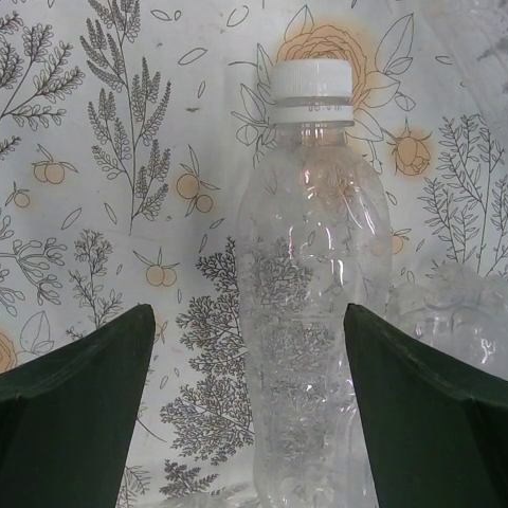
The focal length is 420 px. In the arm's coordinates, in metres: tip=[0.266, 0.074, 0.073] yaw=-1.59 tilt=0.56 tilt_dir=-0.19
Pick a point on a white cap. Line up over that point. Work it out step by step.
White cap: at (321, 76)
Going straight down, the gripper lands at: (238, 263)
Offset right in the picture ≈ 0.027 m
Offset up in the picture ≈ 0.080 m
Picture right, in the arm's axes = (cos(yaw), sin(yaw)) = (cos(-1.59), sin(-1.59)) = (-0.019, -1.000)
Picture up, in the arm's axes = (-sin(yaw), cos(yaw)) = (1.000, -0.019)
Move = offset right × picture right + offset up × picture up = 0.027 × (-0.019, -1.000) + 0.080 × (1.000, -0.019) = (0.079, -0.029) m
Target = tip + move = (0.266, 0.074) + (0.079, -0.029) = (0.345, 0.045) m
Length of the move = √(0.079² + (-0.029)²) = 0.084 m
Lined up before moving (within 0.02 m)? 0.084 ≥ 0.02, so no
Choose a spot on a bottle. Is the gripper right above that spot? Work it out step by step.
Bottle: at (313, 242)
Going straight down, the gripper lands at: (238, 263)
Offset right in the picture ≈ 0.033 m
Offset up in the picture ≈ 0.014 m
Picture right, in the arm's axes = (cos(yaw), sin(yaw)) = (cos(-1.59), sin(-1.59)) = (-0.019, -1.000)
Picture up, in the arm's axes = (-sin(yaw), cos(yaw)) = (1.000, -0.019)
Move = offset right × picture right + offset up × picture up = 0.033 × (-0.019, -1.000) + 0.014 × (1.000, -0.019) = (0.013, -0.033) m
Target = tip + move = (0.266, 0.074) + (0.013, -0.033) = (0.279, 0.041) m
Length of the move = √(0.013² + (-0.033)²) = 0.035 m
Lined up (within 0.02 m)? 0.035 ≥ 0.02, so no
